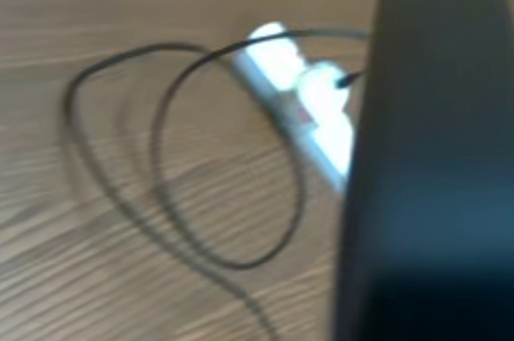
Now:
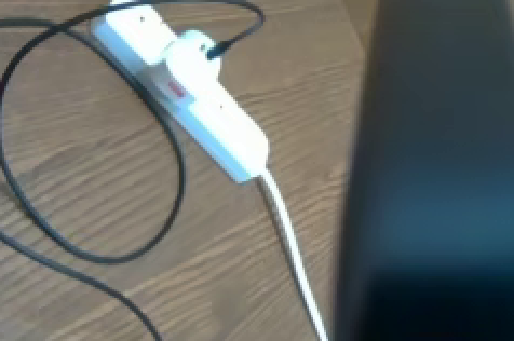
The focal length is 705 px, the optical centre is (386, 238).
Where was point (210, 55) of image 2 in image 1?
[339, 85]
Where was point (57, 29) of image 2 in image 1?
[209, 55]
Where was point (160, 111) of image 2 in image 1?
[287, 134]
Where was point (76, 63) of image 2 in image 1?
[220, 86]
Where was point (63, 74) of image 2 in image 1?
[208, 95]
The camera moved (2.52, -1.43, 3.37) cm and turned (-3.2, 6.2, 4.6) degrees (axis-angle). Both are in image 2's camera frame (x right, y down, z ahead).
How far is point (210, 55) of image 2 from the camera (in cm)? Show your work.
Match in image 1: (339, 85)
Lens distortion: small
Corrected for the turn = (339, 85) rotated by (3.2, -6.2, -4.6) degrees = (246, 48)
Parallax in x = 246 − 210 = 36 px
Pixels from centre = 246 − 386 = -140 px
Depth = (focal length × move right − pixels from centre × move ahead) ÷ parallax = (705 × 2.52 − (-140) × 3.37) ÷ 36 = (1776.6 − (-471.8)) ÷ 36 = 2248.4 ÷ 36 = 62.5 cm
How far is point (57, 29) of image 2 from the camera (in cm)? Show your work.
Match in image 1: (209, 55)
Lens distortion: small
Corrected for the turn = (209, 55) rotated by (3.2, -6.2, -4.6) degrees = (105, 24)
Parallax in x = 105 − 57 = 48 px
Pixels from centre = 105 − 386 = -281 px
Depth = (focal length × move right − pixels from centre × move ahead) ÷ parallax = (705 × 2.52 − (-281) × 3.37) ÷ 48 = (1776.6 − (-946.97)) ÷ 48 = 2723.57 ÷ 48 = 56.7 cm
